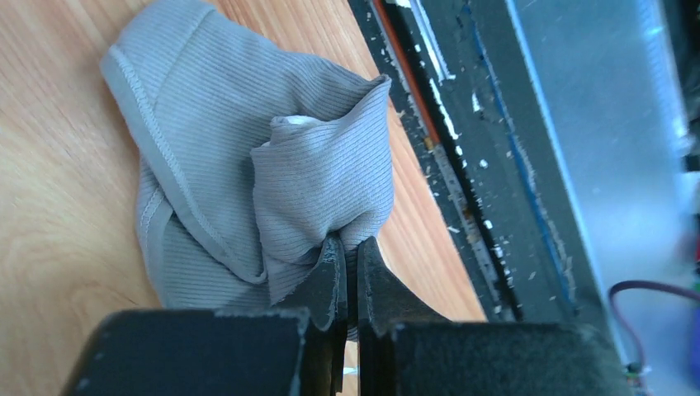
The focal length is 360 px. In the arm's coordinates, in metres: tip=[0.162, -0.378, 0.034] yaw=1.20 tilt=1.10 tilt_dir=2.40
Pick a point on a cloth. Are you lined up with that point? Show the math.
Cloth: pixel (256, 121)
Where the gripper would land if lowered straight down: (321, 241)
Error right in the image ≈ -0.040 m
Error up in the image ≈ 0.047 m
Image right, in the arm's axes = (cos(yaw), sin(yaw)) = (cos(1.20), sin(1.20)) = (0.362, 0.932)
Image up, in the arm's axes = (-sin(yaw), cos(yaw)) = (-0.932, 0.362)
Move = error right × image right + error up × image up = -0.040 × (0.362, 0.932) + 0.047 × (-0.932, 0.362) = (-0.058, -0.020) m
Target = tip + move = (0.162, -0.378) + (-0.058, -0.020) = (0.104, -0.398) m
Distance to move = √((-0.058)² + (-0.020)²) = 0.061 m
Lined up (within 0.02 m)? 0.061 ≥ 0.02, so no
